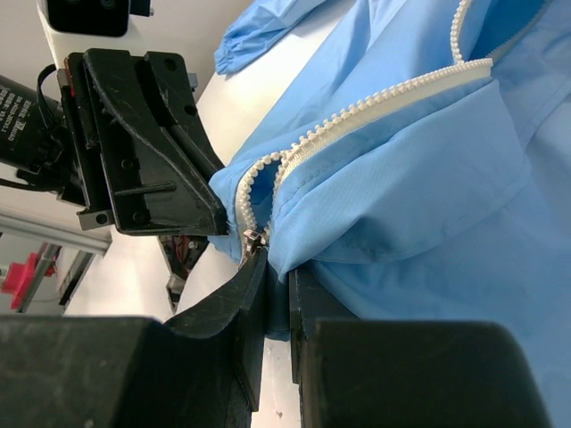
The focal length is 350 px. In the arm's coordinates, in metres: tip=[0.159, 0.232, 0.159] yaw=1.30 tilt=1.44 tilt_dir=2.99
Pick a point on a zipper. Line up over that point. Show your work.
Zipper: pixel (384, 96)
Where the gripper would land: (279, 256)
Error right in the image: about 0.061 m
Error up in the image: about 0.047 m
Image right, in the arm's axes = (cos(yaw), sin(yaw)) = (cos(1.30), sin(1.30)) = (0.267, 0.964)
Image up, in the arm's axes = (-sin(yaw), cos(yaw)) = (-0.964, 0.267)
Move = error right * image right + error up * image up = 0.061 * (0.267, 0.964) + 0.047 * (-0.964, 0.267) = (-0.029, 0.071) m
New position = tip + move = (0.159, 0.232) + (-0.029, 0.071) = (0.130, 0.303) m
Length of the move = sqrt((-0.029)^2 + 0.071^2) = 0.077 m
Lined up before moving (within 0.02 m)? 0.077 >= 0.02, so no
